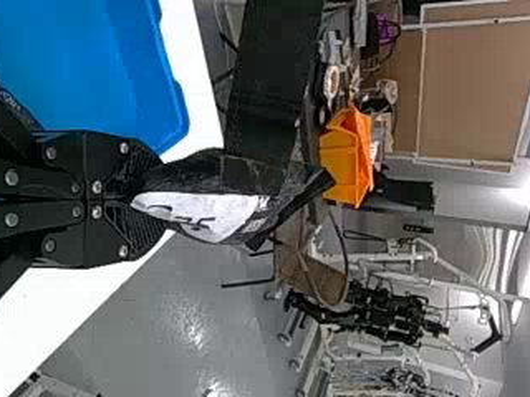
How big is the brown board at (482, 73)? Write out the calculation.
Real size ≈ 112.8 cm
Edge pixels: (476, 159), (486, 25)
Size in pixels = √((486 - 476)² + (159 - 25)²) = 134 px
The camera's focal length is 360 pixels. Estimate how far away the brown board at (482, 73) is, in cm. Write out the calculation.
Depth = focal length · real size / size in pixels = 360 · 112.8 / 134 = 303.0 cm
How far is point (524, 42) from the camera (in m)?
2.75
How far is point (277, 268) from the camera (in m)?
2.00
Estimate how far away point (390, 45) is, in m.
3.02
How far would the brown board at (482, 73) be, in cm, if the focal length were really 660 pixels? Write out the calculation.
Depth = focal length · real size / size in pixels = 660 · 112.8 / 134 = 555.6 cm
